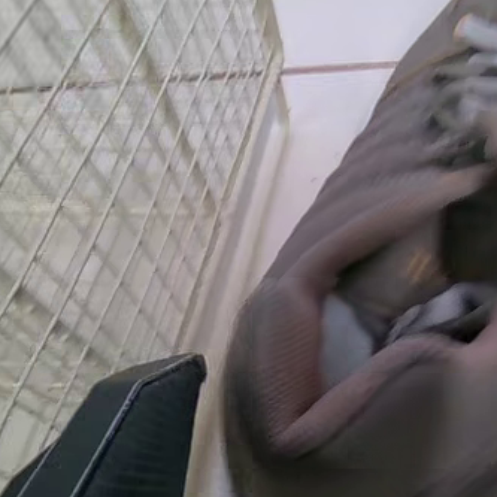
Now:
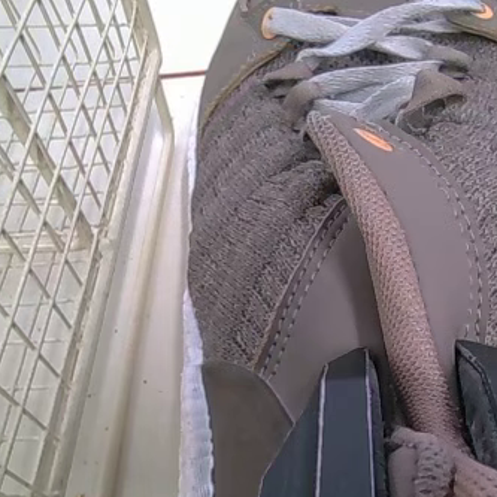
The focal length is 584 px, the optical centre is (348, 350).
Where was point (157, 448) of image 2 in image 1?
hidden
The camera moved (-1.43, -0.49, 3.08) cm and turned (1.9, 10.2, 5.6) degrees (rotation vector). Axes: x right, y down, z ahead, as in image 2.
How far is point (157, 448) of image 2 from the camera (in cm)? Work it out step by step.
In image 1: hidden, so can't triangulate
Depth ≈ 16.2 cm
